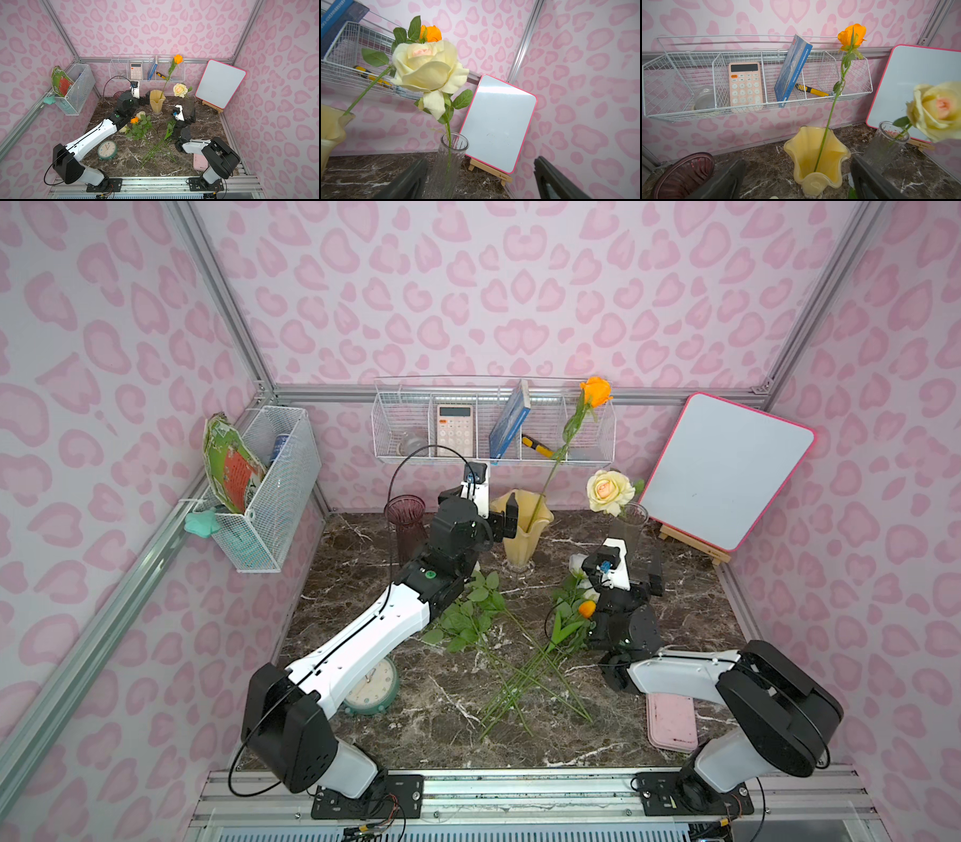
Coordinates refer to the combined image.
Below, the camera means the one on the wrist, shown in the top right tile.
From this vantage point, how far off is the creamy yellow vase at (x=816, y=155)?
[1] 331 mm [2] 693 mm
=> [1] 331 mm
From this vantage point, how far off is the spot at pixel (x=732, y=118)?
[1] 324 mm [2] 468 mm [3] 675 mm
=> [2] 468 mm
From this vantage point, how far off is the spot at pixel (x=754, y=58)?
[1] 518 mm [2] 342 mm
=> [2] 342 mm
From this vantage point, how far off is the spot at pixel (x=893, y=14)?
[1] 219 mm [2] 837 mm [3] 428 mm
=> [3] 428 mm
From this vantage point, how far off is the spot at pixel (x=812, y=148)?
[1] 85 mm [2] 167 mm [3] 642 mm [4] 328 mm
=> [4] 328 mm
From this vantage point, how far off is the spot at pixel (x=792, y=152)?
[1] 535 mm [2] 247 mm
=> [2] 247 mm
